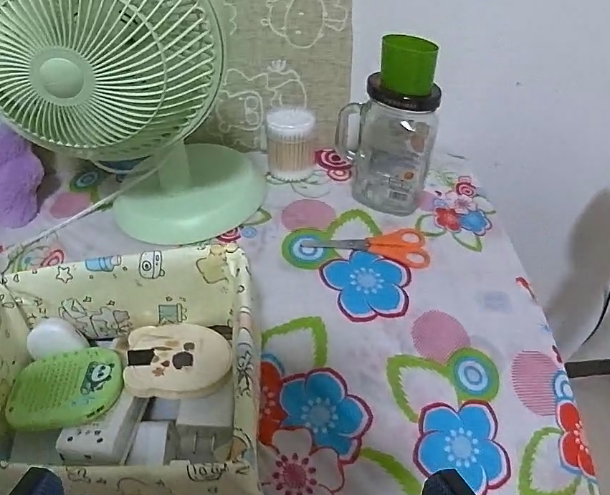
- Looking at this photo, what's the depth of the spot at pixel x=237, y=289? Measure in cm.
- Estimated at 26.9 centimeters.
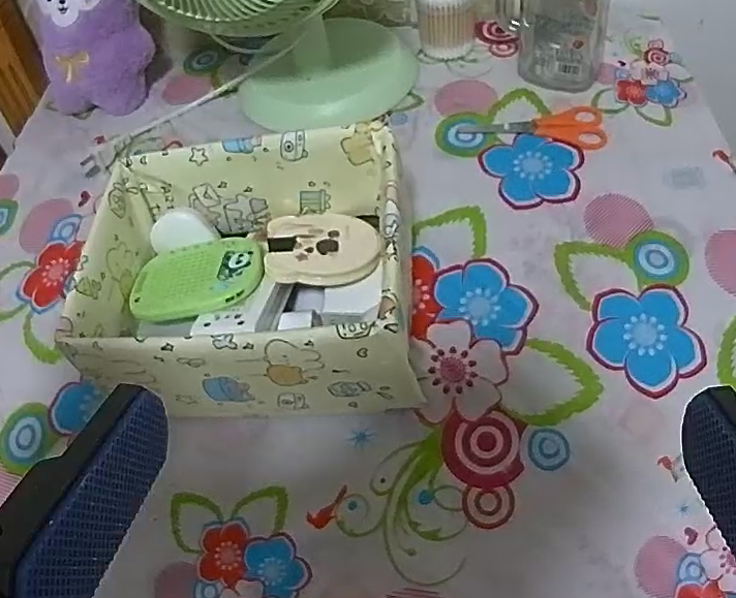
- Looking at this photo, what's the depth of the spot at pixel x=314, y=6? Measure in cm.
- Estimated at 43.6 centimeters.
